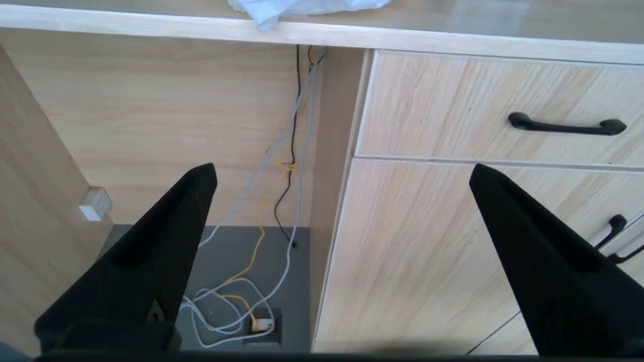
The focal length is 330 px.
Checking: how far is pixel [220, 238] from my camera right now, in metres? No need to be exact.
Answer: Roughly 1.21 metres.
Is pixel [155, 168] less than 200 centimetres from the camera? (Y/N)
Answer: Y.
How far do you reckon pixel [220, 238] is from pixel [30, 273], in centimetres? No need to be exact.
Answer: Roughly 52 centimetres.
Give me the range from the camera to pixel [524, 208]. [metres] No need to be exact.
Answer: Roughly 0.10 metres.
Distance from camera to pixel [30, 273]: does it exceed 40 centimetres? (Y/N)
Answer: Y.
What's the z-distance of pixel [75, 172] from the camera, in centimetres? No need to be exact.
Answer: Roughly 99 centimetres.
